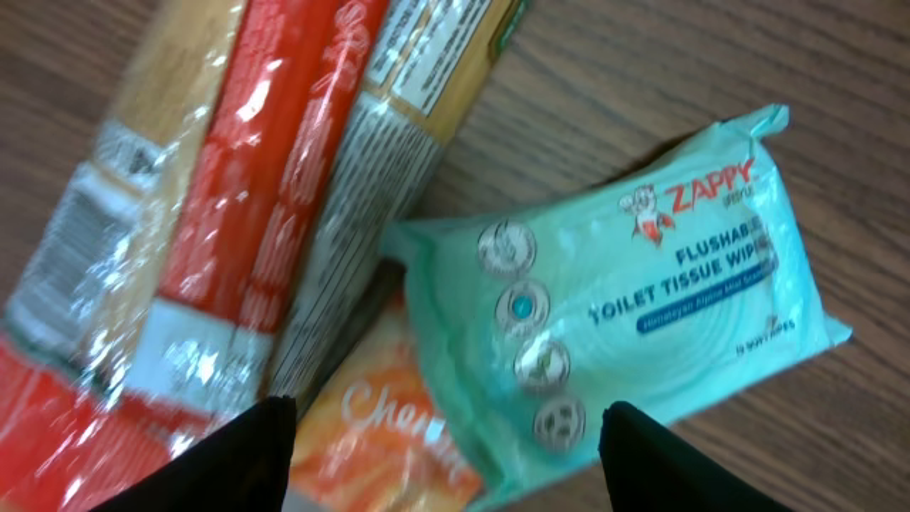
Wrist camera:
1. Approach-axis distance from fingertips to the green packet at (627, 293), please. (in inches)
1.2 inches.
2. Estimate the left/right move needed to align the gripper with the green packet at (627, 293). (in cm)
4.5 centimetres to the right.
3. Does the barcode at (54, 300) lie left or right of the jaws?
Left.
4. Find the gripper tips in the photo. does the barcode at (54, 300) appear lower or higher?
Higher.
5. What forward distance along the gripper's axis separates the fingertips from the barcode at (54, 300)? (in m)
0.028 metres.
